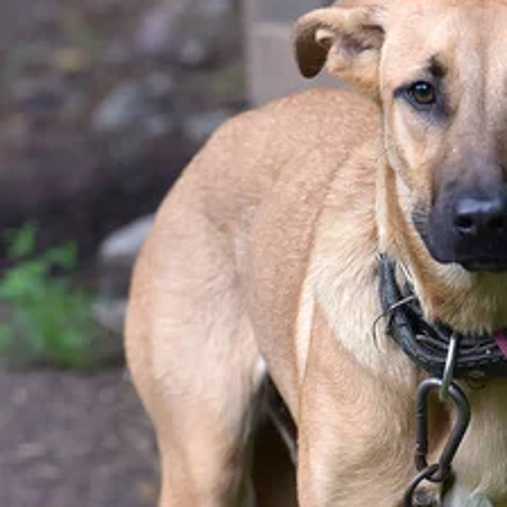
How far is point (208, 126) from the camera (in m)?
9.34
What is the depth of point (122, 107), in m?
9.68
